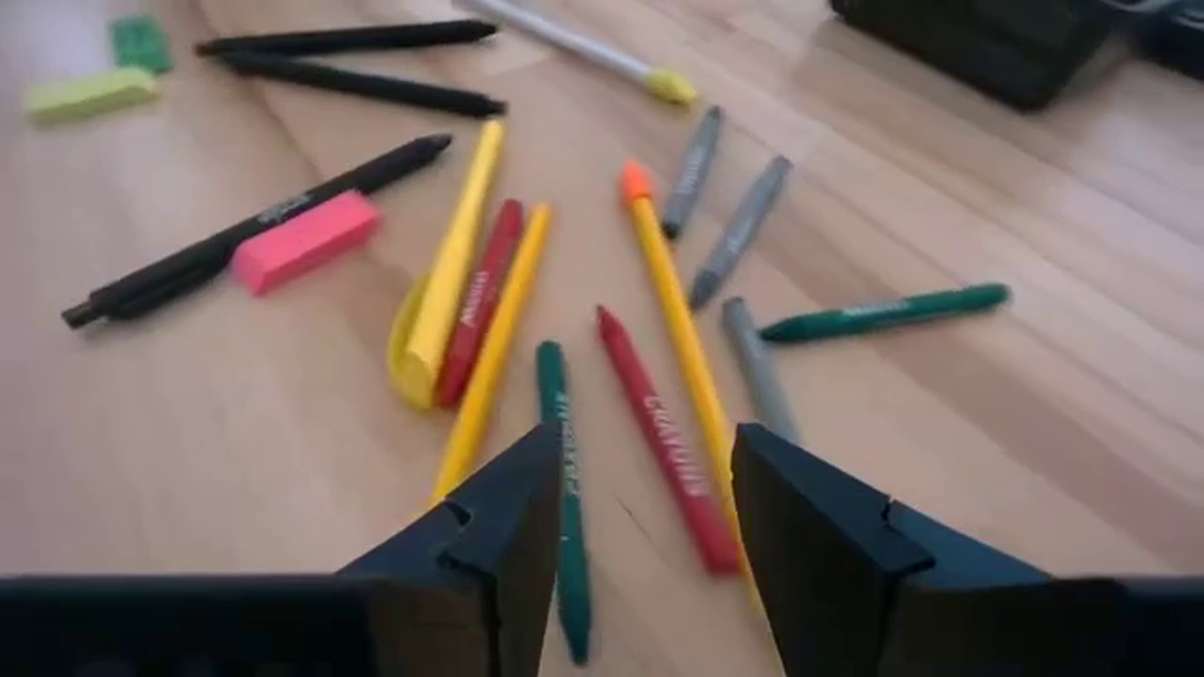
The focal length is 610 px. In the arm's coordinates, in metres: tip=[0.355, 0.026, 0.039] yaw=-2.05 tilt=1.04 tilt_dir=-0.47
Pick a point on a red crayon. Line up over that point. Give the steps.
Red crayon: at (661, 452)
Where the gripper would land: (641, 558)
Gap right in the picture ~ 0.006 m
Gap up in the picture ~ 0.028 m
Picture right, in the arm's axes = (cos(yaw), sin(yaw)) = (cos(-2.05), sin(-2.05)) = (-0.461, -0.887)
Picture up, in the arm's axes = (-sin(yaw), cos(yaw)) = (0.887, -0.461)
Move = gap right * picture right + gap up * picture up = 0.006 * (-0.461, -0.887) + 0.028 * (0.887, -0.461) = (0.022, -0.018) m
Goal = tip + move = (0.355, 0.026) + (0.022, -0.018) = (0.377, 0.008) m
Distance to move = sqrt(0.022**2 + (-0.018)**2) = 0.028 m
Lined up before moving (within 0.02 m)? 0.028 >= 0.02, so no
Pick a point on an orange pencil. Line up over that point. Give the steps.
Orange pencil: at (674, 330)
Where the gripper would land: (641, 558)
Gap right in the picture ~ 0.013 m
Gap up in the picture ~ 0.070 m
Picture right, in the arm's axes = (cos(yaw), sin(yaw)) = (cos(-2.05), sin(-2.05)) = (-0.461, -0.887)
Picture up, in the arm's axes = (-sin(yaw), cos(yaw)) = (0.887, -0.461)
Move = gap right * picture right + gap up * picture up = 0.013 * (-0.461, -0.887) + 0.070 * (0.887, -0.461) = (0.056, -0.044) m
Goal = tip + move = (0.355, 0.026) + (0.056, -0.044) = (0.411, -0.018) m
Distance to move = sqrt(0.056**2 + (-0.044)**2) = 0.071 m
Lined up before moving (within 0.02 m)? 0.071 >= 0.02, so no
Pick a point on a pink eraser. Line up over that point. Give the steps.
Pink eraser: at (305, 239)
Where the gripper would land: (641, 558)
Gap right in the picture ~ -0.112 m
Gap up in the picture ~ 0.104 m
Picture right, in the arm's axes = (cos(yaw), sin(yaw)) = (cos(-2.05), sin(-2.05)) = (-0.461, -0.887)
Picture up, in the arm's axes = (-sin(yaw), cos(yaw)) = (0.887, -0.461)
Move = gap right * picture right + gap up * picture up = -0.112 * (-0.461, -0.887) + 0.104 * (0.887, -0.461) = (0.144, 0.051) m
Goal = tip + move = (0.355, 0.026) + (0.144, 0.051) = (0.499, 0.077) m
Distance to move = sqrt(0.144**2 + 0.051**2) = 0.153 m
Lined up before moving (within 0.02 m)? 0.153 >= 0.02, so no
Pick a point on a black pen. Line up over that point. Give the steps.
Black pen: at (254, 230)
Where the gripper would land: (641, 558)
Gap right in the picture ~ -0.130 m
Gap up in the picture ~ 0.108 m
Picture right, in the arm's axes = (cos(yaw), sin(yaw)) = (cos(-2.05), sin(-2.05)) = (-0.461, -0.887)
Picture up, in the arm's axes = (-sin(yaw), cos(yaw)) = (0.887, -0.461)
Move = gap right * picture right + gap up * picture up = -0.130 * (-0.461, -0.887) + 0.108 * (0.887, -0.461) = (0.156, 0.066) m
Goal = tip + move = (0.355, 0.026) + (0.156, 0.066) = (0.511, 0.092) m
Distance to move = sqrt(0.156**2 + 0.066**2) = 0.169 m
Lined up before moving (within 0.02 m)? 0.169 >= 0.02, so no
